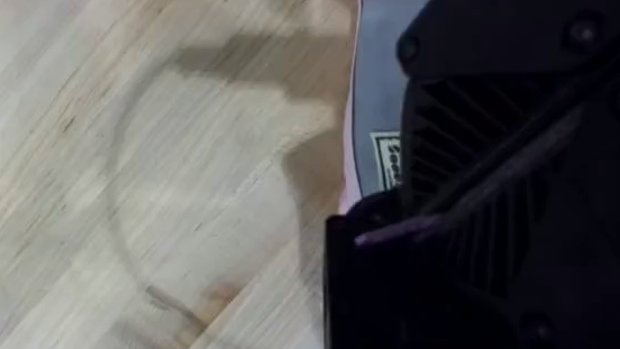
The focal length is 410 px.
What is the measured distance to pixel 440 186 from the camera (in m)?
0.113

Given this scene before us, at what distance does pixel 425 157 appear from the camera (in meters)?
0.119

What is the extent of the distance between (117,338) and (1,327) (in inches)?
2.85

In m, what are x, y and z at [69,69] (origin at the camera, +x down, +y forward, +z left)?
(-0.063, 0.244, 0.143)

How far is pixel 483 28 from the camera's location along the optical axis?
11.5 cm

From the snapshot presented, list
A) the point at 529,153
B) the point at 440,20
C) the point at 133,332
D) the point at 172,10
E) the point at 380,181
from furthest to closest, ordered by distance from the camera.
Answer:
the point at 133,332 > the point at 172,10 > the point at 380,181 > the point at 440,20 > the point at 529,153

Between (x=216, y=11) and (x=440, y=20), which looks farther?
(x=216, y=11)

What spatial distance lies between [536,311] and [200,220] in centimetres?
20.8

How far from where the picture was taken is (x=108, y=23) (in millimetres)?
241

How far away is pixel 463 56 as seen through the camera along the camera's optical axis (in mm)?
123

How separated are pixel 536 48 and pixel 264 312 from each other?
22.2cm

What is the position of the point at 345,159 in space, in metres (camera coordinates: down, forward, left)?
(-0.009, 0.244, -0.021)

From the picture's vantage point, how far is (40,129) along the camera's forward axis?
0.248 meters

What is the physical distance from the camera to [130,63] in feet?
0.801

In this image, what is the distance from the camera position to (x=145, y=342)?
26.8 cm

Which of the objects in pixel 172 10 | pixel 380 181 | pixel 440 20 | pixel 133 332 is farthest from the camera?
pixel 133 332

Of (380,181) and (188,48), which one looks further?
(188,48)

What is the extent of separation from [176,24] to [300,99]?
8.5cm

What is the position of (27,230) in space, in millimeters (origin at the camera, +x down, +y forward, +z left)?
(35, 256, 175)

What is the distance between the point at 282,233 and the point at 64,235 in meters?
0.135

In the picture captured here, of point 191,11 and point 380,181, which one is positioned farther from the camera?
point 191,11

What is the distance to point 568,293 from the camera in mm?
79

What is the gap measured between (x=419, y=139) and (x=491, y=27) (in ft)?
0.120
